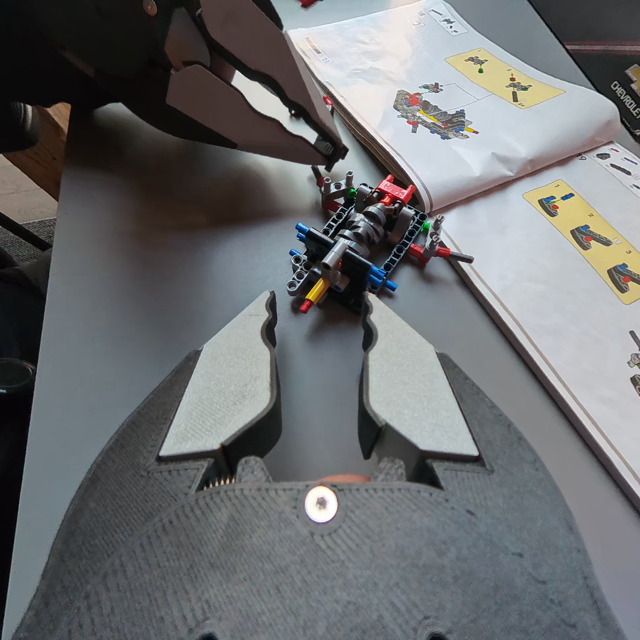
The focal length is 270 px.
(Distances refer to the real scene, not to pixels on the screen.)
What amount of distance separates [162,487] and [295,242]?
16.2 centimetres

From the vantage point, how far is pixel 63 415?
14.7cm

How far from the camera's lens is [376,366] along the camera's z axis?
0.286 ft

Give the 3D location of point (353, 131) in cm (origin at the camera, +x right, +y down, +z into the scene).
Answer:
(2.9, -16.1, 22.9)

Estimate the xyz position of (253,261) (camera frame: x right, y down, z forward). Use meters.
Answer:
(-0.046, -0.040, 0.184)

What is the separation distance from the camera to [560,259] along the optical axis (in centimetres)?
18.2

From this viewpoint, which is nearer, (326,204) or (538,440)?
(538,440)

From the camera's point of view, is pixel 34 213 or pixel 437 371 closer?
pixel 437 371

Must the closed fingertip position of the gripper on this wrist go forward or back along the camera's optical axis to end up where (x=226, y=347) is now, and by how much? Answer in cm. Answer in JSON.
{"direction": "back", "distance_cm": 5.8}

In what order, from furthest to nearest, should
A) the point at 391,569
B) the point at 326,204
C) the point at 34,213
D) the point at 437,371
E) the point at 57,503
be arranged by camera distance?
the point at 34,213 → the point at 326,204 → the point at 57,503 → the point at 437,371 → the point at 391,569

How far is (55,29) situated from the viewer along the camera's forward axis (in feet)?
0.412

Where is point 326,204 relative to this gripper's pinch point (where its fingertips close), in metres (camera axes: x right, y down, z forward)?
(0.005, -0.069, 0.040)

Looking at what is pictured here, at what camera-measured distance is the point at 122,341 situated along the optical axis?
16.3 centimetres

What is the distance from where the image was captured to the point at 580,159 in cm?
21.5

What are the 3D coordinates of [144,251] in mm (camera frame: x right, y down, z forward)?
(-121, -48, 186)

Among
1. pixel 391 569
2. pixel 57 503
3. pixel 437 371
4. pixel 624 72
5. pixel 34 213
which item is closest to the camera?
pixel 391 569

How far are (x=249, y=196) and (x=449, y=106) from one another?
0.633ft

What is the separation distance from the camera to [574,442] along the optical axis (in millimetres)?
146

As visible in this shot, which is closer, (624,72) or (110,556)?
(110,556)

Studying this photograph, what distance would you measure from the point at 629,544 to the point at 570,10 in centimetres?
45.8

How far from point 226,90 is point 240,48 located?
0.81 inches

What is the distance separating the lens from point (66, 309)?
0.169 meters

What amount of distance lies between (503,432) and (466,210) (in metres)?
0.179

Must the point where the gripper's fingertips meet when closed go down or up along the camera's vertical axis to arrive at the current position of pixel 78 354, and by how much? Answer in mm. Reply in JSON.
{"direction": "down", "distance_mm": 34}

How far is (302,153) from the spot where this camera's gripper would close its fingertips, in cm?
10.0

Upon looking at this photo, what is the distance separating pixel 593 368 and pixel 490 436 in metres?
0.147

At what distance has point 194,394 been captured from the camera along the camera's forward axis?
0.250 feet
